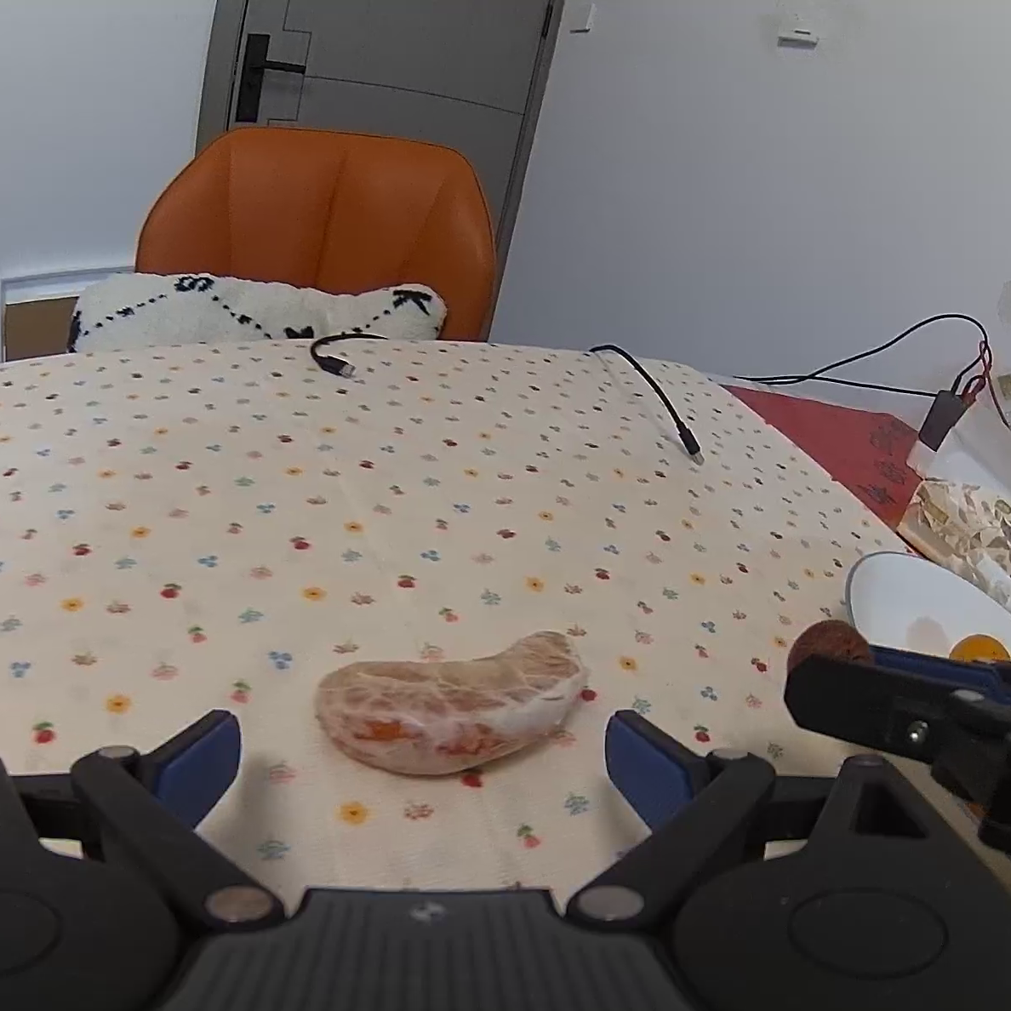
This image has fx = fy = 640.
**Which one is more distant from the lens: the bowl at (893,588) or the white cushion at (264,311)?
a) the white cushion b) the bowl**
a

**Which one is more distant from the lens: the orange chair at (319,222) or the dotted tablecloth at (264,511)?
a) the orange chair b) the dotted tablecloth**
a

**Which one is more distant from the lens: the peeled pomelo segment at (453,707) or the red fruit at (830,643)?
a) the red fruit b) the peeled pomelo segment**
b

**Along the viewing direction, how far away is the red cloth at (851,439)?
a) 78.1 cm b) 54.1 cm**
b

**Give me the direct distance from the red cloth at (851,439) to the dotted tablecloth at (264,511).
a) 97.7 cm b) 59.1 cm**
b

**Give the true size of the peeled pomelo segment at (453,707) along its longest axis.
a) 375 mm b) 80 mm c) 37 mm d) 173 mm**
b

